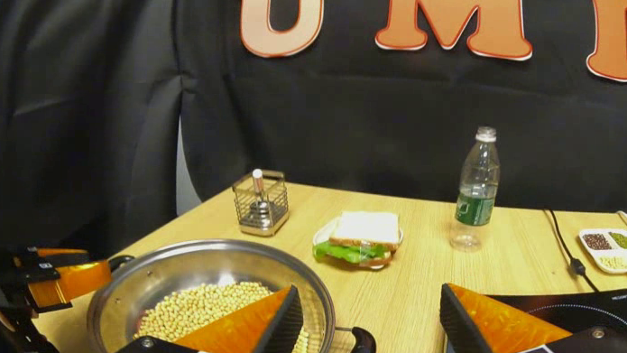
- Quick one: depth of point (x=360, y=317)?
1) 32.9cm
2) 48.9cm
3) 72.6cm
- 1
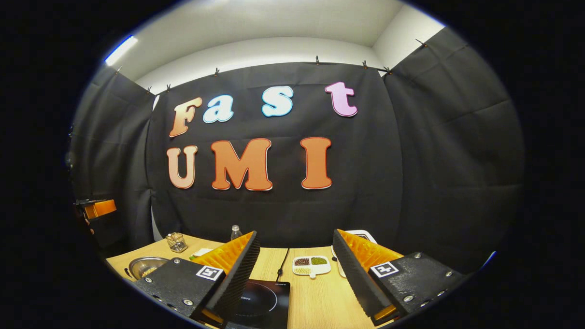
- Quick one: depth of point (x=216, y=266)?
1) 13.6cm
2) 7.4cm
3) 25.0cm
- 2
